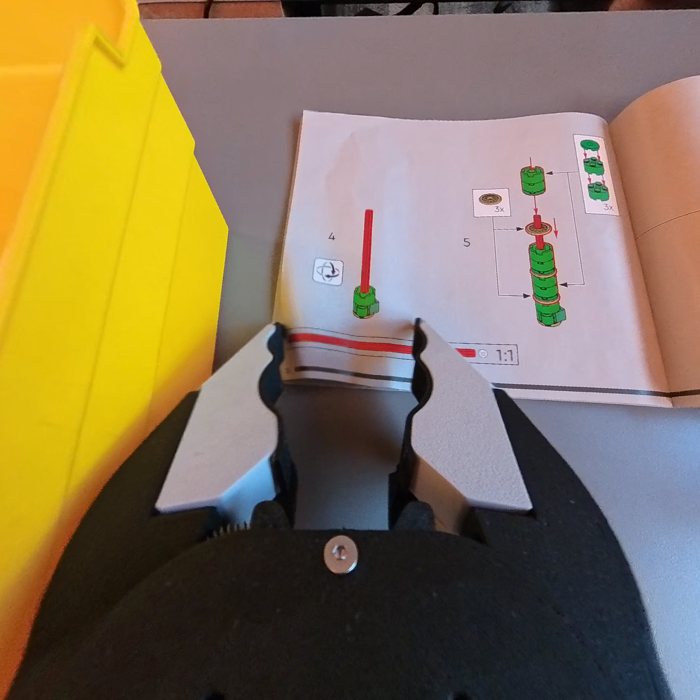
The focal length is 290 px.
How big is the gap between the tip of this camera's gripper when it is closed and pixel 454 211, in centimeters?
9.3

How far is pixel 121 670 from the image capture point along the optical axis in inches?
1.54

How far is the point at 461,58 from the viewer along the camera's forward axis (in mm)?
205

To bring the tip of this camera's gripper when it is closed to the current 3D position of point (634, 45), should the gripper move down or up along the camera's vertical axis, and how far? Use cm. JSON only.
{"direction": "up", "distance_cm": 19.7}

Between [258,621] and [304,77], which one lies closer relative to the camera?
[258,621]

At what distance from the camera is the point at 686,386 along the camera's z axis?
135 mm

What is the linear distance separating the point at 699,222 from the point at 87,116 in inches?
9.44

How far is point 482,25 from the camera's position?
0.702ft

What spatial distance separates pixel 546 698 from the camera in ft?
0.12

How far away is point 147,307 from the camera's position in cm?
9.3

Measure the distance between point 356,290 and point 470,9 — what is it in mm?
255

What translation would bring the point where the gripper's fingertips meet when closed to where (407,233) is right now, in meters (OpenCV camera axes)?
(0.034, -0.052, 0.016)

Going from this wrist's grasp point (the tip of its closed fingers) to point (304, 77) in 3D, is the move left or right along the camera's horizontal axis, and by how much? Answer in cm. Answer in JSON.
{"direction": "left", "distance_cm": 3.1}

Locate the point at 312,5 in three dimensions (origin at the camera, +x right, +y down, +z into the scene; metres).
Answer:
(-0.029, -0.272, 0.232)

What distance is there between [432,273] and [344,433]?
9.7 cm

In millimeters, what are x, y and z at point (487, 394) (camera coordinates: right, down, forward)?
(42, 13, 89)

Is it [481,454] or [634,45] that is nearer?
[481,454]

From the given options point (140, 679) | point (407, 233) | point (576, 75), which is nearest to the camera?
point (140, 679)

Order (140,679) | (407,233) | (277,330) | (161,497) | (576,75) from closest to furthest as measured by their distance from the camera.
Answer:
(140,679) → (161,497) → (277,330) → (407,233) → (576,75)

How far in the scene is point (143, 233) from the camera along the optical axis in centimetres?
9.1

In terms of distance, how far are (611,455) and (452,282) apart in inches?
4.31

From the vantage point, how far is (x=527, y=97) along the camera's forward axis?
0.636 feet

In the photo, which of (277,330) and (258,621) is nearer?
(258,621)

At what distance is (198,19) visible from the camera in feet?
0.74

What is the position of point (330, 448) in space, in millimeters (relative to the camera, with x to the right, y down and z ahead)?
(-9, 47, 139)

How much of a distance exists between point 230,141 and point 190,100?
49 millimetres

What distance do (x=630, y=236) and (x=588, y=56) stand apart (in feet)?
0.48
